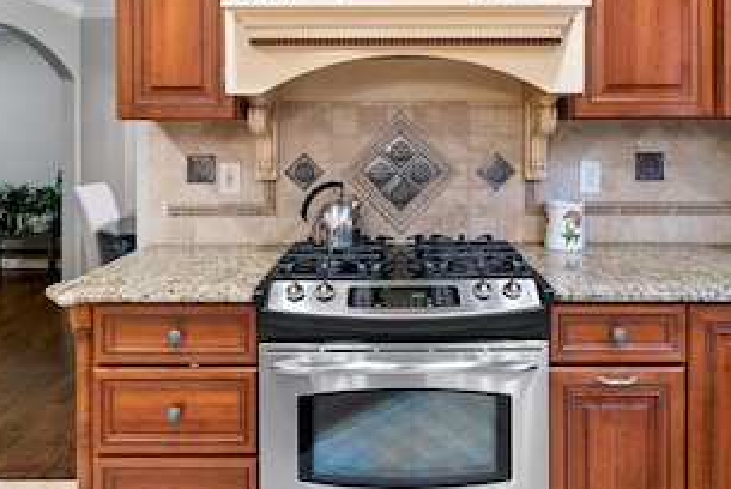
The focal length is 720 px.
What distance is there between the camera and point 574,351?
204 centimetres

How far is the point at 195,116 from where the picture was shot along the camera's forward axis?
241cm

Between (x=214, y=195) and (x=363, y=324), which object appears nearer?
(x=363, y=324)

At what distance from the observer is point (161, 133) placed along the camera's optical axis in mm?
2726

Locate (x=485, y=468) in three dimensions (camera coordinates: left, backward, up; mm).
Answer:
(-331, -2061, -602)

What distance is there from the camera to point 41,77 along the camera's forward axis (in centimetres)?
751

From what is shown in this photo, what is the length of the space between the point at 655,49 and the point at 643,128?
1.39 ft

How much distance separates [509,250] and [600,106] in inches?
22.2

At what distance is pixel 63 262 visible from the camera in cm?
661

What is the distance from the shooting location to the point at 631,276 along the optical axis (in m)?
2.12

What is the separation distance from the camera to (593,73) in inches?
90.8

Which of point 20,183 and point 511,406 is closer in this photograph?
point 511,406

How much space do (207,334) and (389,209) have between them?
35.6 inches

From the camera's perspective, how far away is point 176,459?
83.1 inches

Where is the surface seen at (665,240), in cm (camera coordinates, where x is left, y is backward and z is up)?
(-112, -269, 2)

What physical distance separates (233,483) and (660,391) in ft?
3.96

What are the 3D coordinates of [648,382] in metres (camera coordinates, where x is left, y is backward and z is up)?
(-0.78, -2.03, -0.37)

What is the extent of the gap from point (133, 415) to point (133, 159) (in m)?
1.30

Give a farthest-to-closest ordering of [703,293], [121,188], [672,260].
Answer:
[121,188] → [672,260] → [703,293]

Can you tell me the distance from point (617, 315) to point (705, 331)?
0.25 meters

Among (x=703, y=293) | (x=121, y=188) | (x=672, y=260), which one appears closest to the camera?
(x=703, y=293)

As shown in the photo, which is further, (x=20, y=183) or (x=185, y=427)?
(x=20, y=183)

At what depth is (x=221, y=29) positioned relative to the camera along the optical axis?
2.34 m
